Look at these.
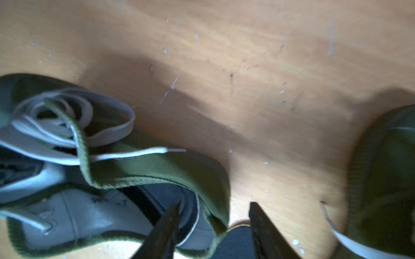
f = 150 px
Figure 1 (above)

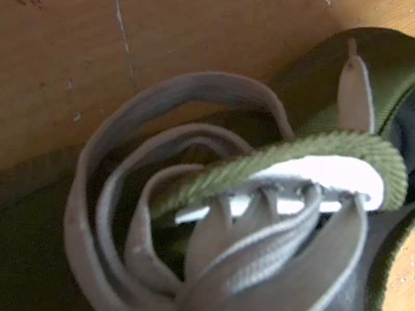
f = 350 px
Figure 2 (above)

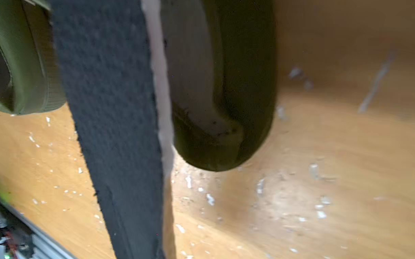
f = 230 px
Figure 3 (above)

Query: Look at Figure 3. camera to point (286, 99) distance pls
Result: About 16.6 centimetres.
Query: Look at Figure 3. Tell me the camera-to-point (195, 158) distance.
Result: Its depth is about 17.8 centimetres.
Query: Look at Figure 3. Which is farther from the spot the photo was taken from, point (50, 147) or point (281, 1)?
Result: It's point (50, 147).
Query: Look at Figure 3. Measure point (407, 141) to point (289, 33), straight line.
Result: My estimate is 8.6 centimetres.
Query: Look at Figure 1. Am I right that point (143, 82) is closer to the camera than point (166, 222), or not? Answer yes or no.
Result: no
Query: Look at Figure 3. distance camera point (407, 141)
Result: 14.9 centimetres from the camera.
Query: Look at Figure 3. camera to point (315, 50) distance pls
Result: It's about 15.6 centimetres away.
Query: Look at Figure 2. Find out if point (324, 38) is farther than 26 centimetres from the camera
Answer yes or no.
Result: no
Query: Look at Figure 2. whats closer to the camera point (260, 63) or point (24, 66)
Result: Point (24, 66) is the nearer one.
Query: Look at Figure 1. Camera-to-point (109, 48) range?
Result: Roughly 22.2 centimetres.
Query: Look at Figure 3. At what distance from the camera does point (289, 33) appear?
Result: Around 15.8 centimetres.
